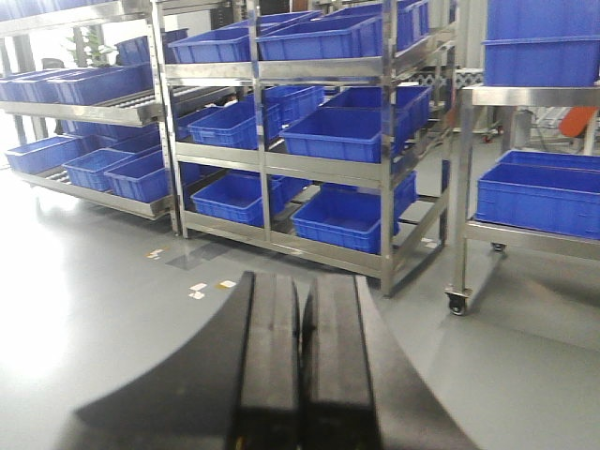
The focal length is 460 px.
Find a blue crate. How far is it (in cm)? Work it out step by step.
Pixel: (86, 171)
Opposite edges: (71, 182), (134, 157)
Apparent size = √((134 − 71)² + (182 − 157)²) = 68 px
Actual size ≈ 43.5 cm
Distance = focal length × actual size ÷ apparent size = 460 × 43.5 ÷ 68 = 294.3 cm
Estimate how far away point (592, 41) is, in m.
1.366
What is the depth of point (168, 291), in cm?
207.8
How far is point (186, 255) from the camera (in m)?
2.432
